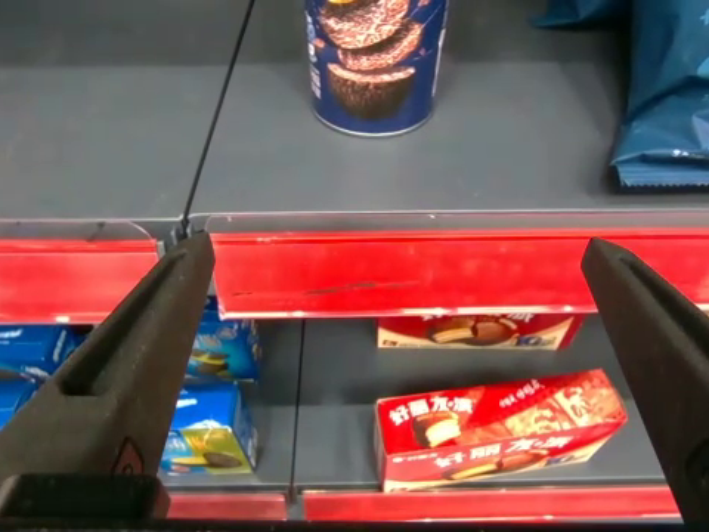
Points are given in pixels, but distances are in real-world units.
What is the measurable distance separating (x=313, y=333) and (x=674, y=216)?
19.62 inches

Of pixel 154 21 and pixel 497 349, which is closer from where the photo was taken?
pixel 154 21

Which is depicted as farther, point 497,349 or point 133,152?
point 497,349

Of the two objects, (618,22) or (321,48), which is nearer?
(321,48)

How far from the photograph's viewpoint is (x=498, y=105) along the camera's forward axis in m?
0.26

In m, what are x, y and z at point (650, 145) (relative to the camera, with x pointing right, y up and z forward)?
(0.124, 0.050, 0.198)

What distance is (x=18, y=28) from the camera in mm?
304

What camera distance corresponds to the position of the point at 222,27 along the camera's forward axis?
0.30m

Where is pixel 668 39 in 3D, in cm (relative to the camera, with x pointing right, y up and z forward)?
(13.5, 9.8, 20.3)

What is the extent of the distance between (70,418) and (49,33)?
1.041ft

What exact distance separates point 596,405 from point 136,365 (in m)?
0.49

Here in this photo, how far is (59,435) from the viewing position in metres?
0.07

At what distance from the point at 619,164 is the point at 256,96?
0.18m

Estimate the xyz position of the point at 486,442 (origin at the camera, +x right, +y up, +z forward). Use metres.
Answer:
(0.127, -0.170, 0.460)

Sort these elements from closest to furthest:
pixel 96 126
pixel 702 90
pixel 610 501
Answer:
pixel 702 90 → pixel 96 126 → pixel 610 501

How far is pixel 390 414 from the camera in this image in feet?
1.56

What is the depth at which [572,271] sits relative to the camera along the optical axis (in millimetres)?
213

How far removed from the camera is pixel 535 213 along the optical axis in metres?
0.21

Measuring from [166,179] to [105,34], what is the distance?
140 millimetres

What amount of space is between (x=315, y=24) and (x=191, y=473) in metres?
0.49

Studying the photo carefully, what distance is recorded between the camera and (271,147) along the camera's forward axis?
23.5cm

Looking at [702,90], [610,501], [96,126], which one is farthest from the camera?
[610,501]

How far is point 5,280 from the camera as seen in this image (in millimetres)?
220
